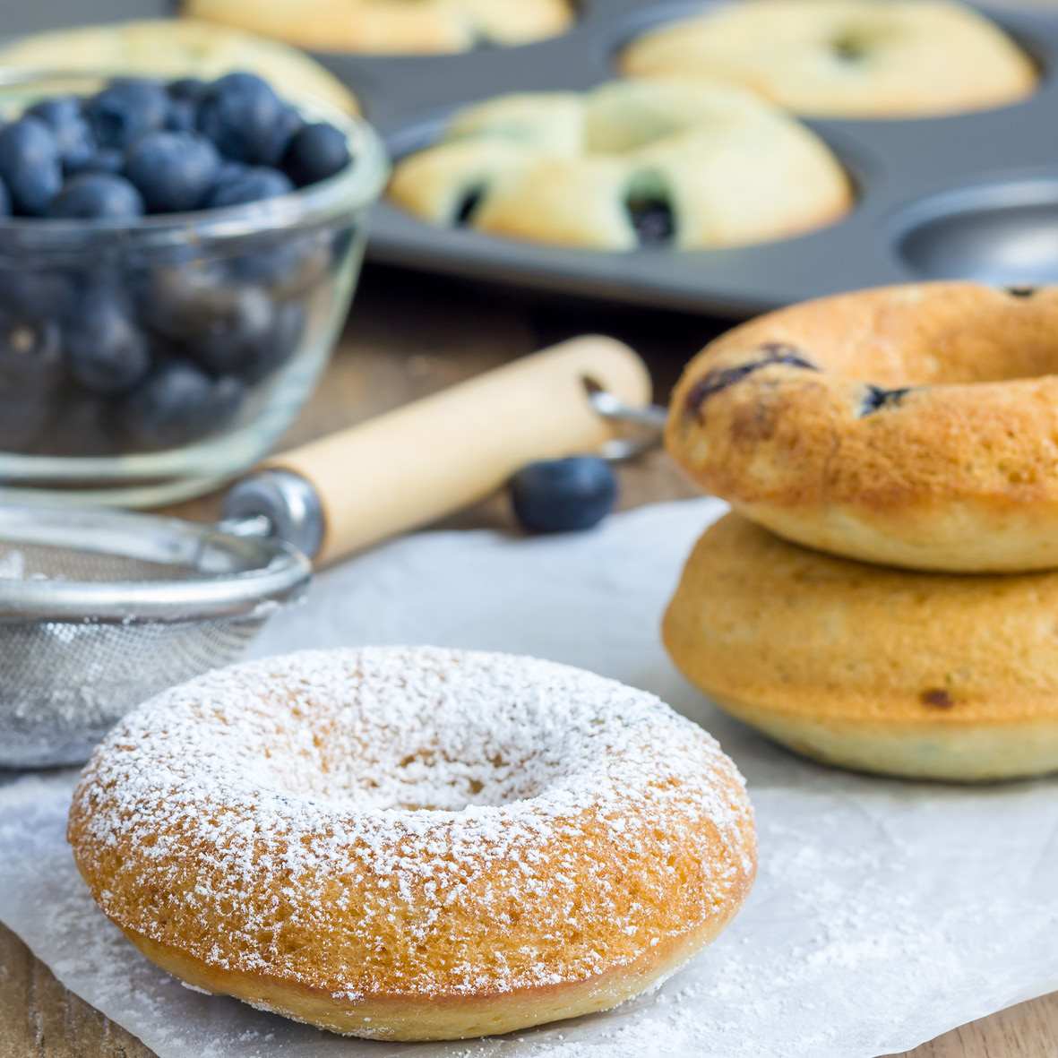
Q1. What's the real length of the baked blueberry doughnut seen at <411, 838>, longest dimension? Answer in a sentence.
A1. Based on the photo, the length of the baked blueberry doughnut seen at <411, 838> is estimated at 76mm.

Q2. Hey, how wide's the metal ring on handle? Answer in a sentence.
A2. The true width of the metal ring on handle is 14mm.

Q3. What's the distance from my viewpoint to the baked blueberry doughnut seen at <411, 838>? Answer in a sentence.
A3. The camera sees the baked blueberry doughnut seen at <411, 838> at a depth of 248mm.

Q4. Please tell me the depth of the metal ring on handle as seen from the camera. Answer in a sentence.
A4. In this image, the depth of the metal ring on handle is roughly 376mm.

